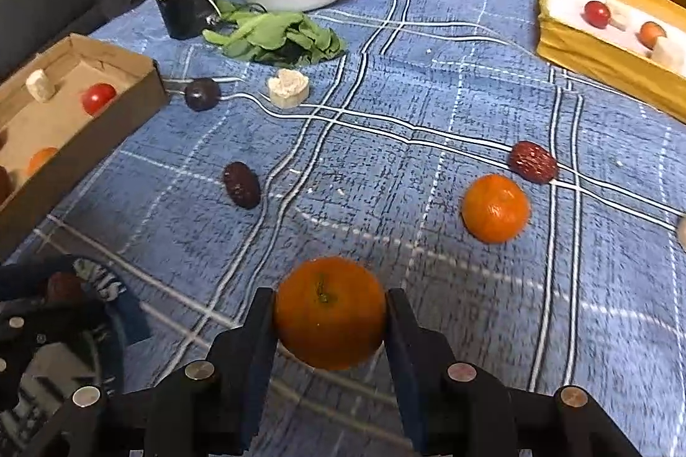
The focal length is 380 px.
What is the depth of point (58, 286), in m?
0.151
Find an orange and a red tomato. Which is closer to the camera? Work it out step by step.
Orange: pixel (330, 308), depth ≈ 10.3 cm
Red tomato: pixel (96, 95), depth ≈ 25.7 cm
Depths: 10.3 < 25.7
Closer to the camera: orange
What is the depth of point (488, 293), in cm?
15.7
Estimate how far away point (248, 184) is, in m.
0.198
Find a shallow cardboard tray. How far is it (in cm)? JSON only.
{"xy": [75, 62], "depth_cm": 34.5}
